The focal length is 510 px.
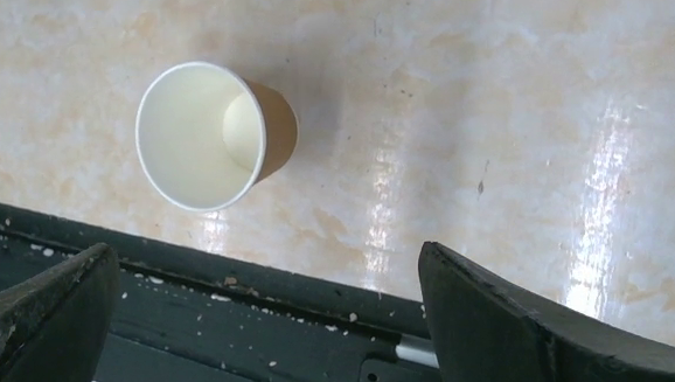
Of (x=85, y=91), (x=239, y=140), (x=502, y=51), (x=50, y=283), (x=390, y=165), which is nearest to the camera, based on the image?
(x=50, y=283)

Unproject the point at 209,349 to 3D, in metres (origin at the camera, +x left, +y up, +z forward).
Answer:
(0.108, -0.133, 0.416)

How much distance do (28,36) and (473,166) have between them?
0.397 m

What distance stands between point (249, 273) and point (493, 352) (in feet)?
1.033

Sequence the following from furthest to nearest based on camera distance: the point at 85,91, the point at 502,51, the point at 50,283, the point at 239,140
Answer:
the point at 85,91 → the point at 239,140 → the point at 502,51 → the point at 50,283

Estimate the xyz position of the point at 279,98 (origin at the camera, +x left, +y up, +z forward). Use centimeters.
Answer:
(4.0, 6.3, 34.3)

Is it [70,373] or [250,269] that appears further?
[250,269]

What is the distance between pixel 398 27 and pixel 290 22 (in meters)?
0.077

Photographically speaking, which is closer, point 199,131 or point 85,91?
point 199,131

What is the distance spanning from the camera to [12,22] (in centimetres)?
42.9

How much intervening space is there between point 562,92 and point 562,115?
0.043 ft

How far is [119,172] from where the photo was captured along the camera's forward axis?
41.8 centimetres

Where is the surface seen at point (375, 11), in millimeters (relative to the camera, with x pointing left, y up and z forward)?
(-24, 120, 338)

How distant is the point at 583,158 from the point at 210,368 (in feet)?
1.039

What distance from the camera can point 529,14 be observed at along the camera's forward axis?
1.029ft

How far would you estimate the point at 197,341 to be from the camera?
41.8 cm

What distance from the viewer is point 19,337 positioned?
8.5 cm

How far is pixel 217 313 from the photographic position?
0.408m

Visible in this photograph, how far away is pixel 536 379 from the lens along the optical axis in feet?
0.290

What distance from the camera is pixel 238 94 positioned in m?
0.373

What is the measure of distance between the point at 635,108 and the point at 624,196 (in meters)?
0.052

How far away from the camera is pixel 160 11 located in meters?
0.383

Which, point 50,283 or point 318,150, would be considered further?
point 318,150
